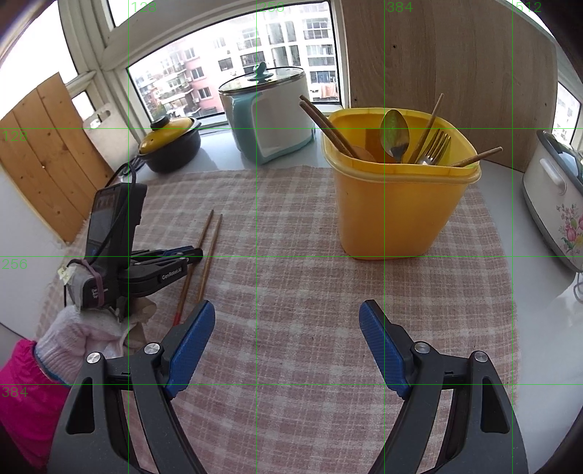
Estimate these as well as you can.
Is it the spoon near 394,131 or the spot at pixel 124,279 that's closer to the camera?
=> Checking the spoon near 394,131 against the spot at pixel 124,279, the one with less depth is the spot at pixel 124,279.
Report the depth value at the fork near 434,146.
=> From the look of it, the fork near 434,146 is 193 millimeters from the camera.
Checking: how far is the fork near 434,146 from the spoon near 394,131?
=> In the real scene, the fork near 434,146 and the spoon near 394,131 are separated by 60 millimeters, point to point.
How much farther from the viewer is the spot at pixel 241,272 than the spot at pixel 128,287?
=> The front-to-back separation from the spot at pixel 128,287 back to the spot at pixel 241,272 is 120 millimeters.
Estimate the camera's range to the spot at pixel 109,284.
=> The spot at pixel 109,284 has a depth from the camera of 140 millimeters.
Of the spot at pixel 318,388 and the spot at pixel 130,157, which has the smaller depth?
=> The nearer to the camera, of the spot at pixel 318,388 and the spot at pixel 130,157, is the spot at pixel 318,388.
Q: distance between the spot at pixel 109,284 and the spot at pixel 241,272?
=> Going straight from the spot at pixel 109,284 to the spot at pixel 241,272 covers 161 millimeters.
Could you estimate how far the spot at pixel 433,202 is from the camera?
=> The spot at pixel 433,202 lies at roughly 155 millimeters from the camera.
